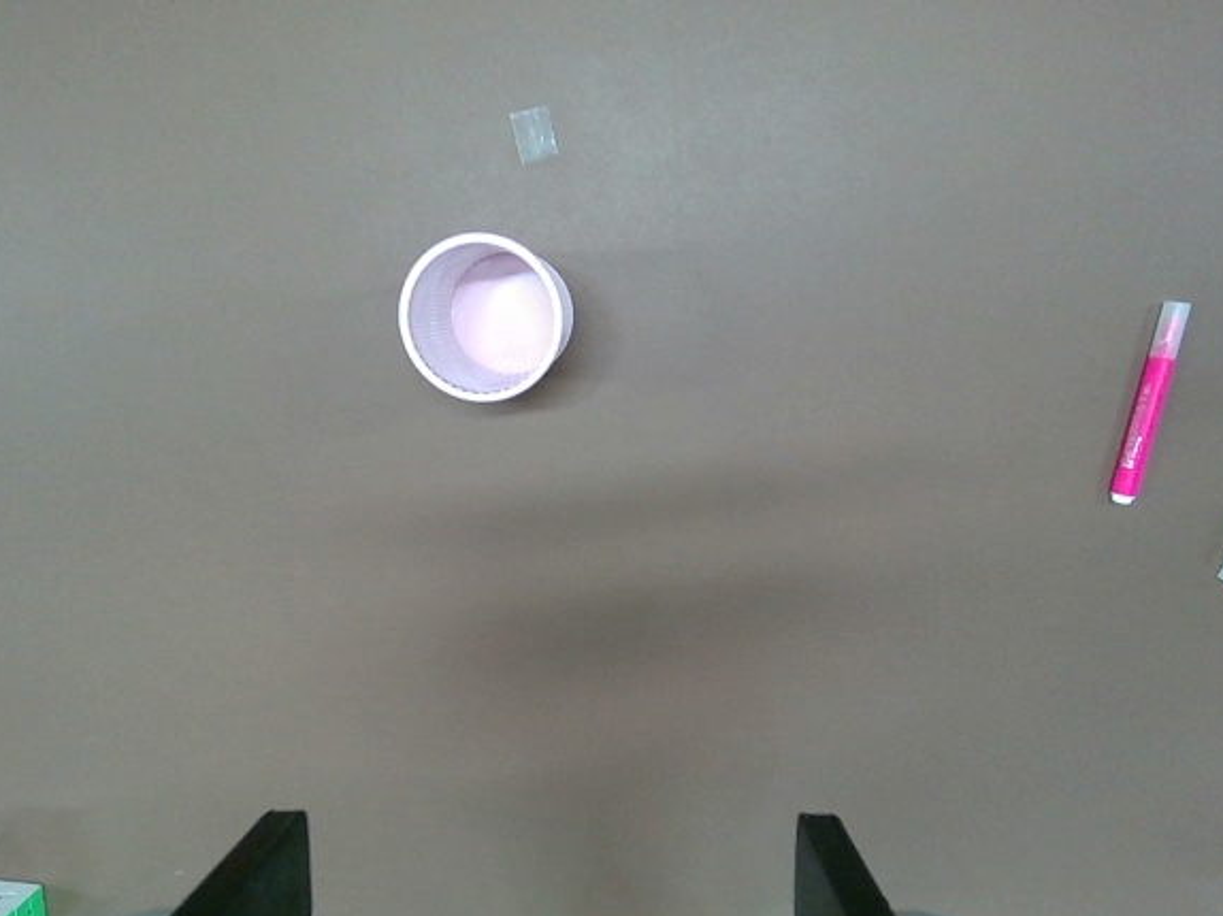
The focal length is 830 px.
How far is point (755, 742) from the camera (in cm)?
60.8
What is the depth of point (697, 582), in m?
0.580
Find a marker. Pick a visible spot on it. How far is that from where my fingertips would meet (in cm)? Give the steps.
Where the fingertips would meet: at (555, 832), depth ≈ 16.4 cm
Marker: at (1158, 378), depth ≈ 52.3 cm
Ahead = object depth - fingertip depth = 52.3 - 16.4 = 35.9 cm
Right of the fingertips ≈ 36.2 cm
Down from the fingertips ≈ -15.3 cm
Straight-line distance = √(ahead² + right² + down²) = √(35.9² + 36.2² + (-15.3)²) = 53.2 cm
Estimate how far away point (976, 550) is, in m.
0.564
